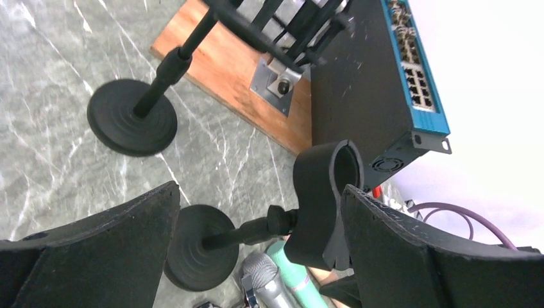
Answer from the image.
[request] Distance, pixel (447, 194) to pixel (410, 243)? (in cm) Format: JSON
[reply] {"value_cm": 83.4}
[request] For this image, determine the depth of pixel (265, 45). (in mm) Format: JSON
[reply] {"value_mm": 148}
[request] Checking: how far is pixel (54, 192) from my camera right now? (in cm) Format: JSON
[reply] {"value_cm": 28.5}
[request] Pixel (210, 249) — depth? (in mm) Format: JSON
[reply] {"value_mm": 347}
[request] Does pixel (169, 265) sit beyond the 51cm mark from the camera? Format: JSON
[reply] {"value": false}
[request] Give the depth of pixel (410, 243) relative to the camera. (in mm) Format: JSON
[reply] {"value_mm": 76}
